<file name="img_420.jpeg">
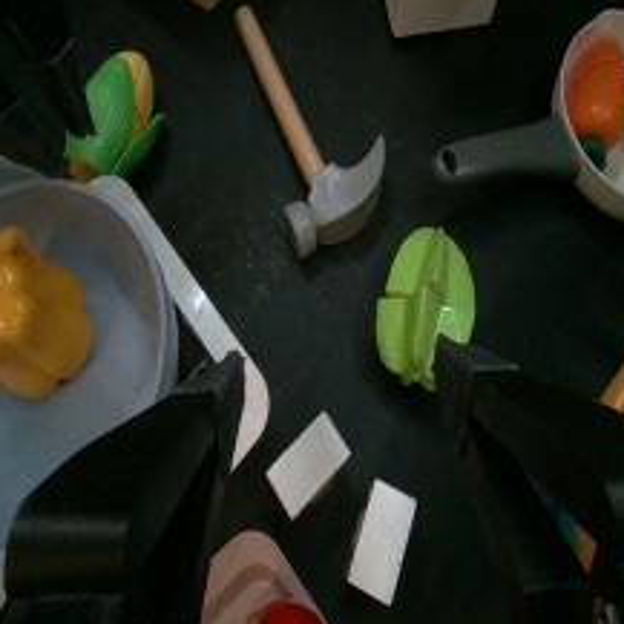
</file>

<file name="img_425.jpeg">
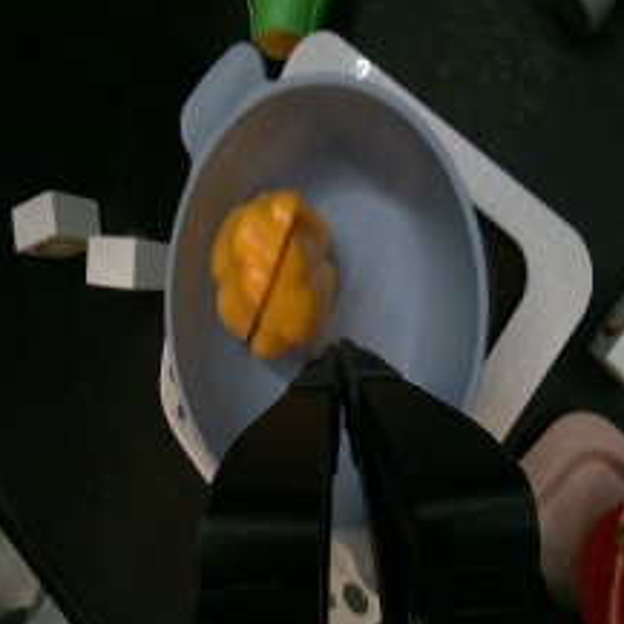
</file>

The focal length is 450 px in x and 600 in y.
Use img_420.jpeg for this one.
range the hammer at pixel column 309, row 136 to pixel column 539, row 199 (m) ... 0.154
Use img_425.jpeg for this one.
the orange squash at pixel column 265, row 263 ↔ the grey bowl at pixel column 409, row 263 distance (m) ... 0.066
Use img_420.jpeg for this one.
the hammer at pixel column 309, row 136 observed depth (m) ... 0.291
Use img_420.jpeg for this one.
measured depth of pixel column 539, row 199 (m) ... 0.294
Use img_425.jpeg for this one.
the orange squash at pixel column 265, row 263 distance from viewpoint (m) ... 0.152
